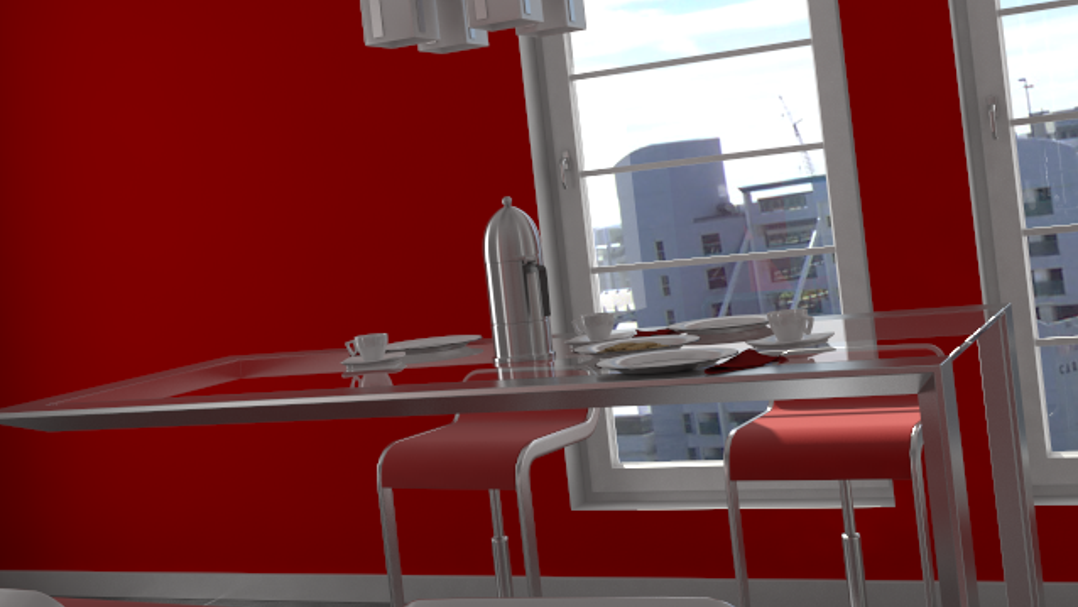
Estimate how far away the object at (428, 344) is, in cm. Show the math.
Endpoints: (386, 348), (481, 339)
Actual size ≈ 19.3 cm
Apparent size = √((481 - 386)² + (348 - 339)²) = 95 px
Focal length ≈ 1500 px
Distance from the camera = focal length × actual size / apparent size = 1500 × 19.3 / 95 = 304.7 cm
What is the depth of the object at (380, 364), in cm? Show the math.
Endpoints: (341, 363), (405, 361)
Actual size ≈ 12.1 cm
Apparent size = √((405 - 341)² + (363 - 361)²) = 64 px
Distance from the camera = focal length × actual size / apparent size = 1500 × 12.1 / 64 = 283.6 cm
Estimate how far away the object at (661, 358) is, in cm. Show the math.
Endpoints: (598, 367), (740, 351)
Actual size ≈ 21.6 cm
Apparent size = √((740 - 598)² + (367 - 351)²) = 143 px
Distance from the camera = focal length × actual size / apparent size = 1500 × 21.6 / 143 = 226.6 cm
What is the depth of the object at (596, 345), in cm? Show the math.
Endpoints: (565, 342), (634, 336)
Actual size ≈ 12.7 cm
Apparent size = √((634 - 565)² + (342 - 336)²) = 69 px
Distance from the camera = focal length × actual size / apparent size = 1500 × 12.7 / 69 = 276.1 cm
